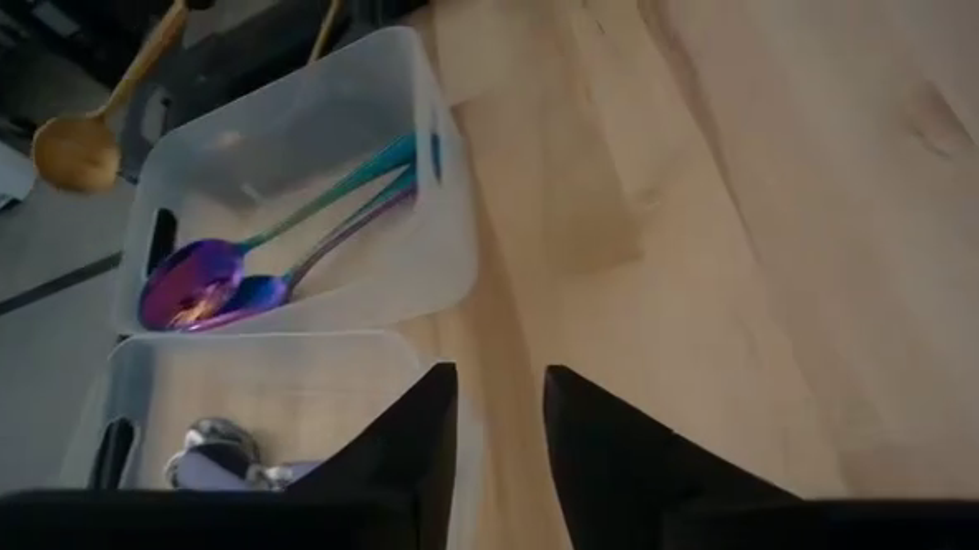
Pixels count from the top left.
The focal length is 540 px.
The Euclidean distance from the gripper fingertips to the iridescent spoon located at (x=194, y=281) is 25.4 centimetres.
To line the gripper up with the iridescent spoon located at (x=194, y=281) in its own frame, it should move 16.2 centimetres left and 3.7 centimetres down.
